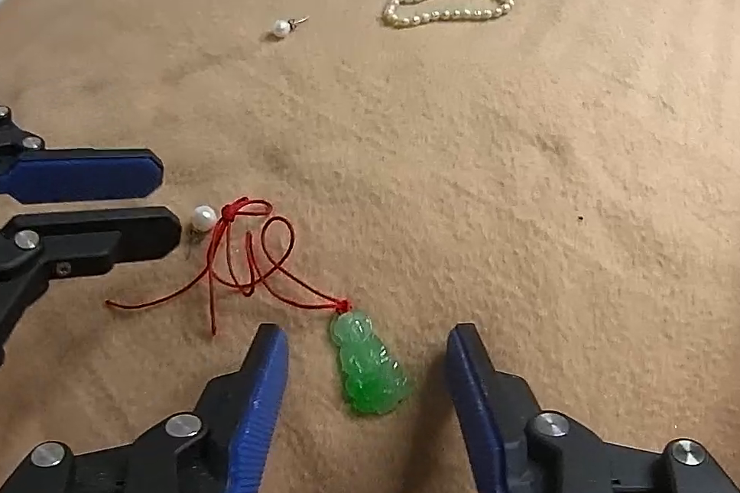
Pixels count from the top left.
Input: Give the depth of the green carved jade pendant relative to the camera. [centimetres] Roughly is fine. Digits only.
Output: 12
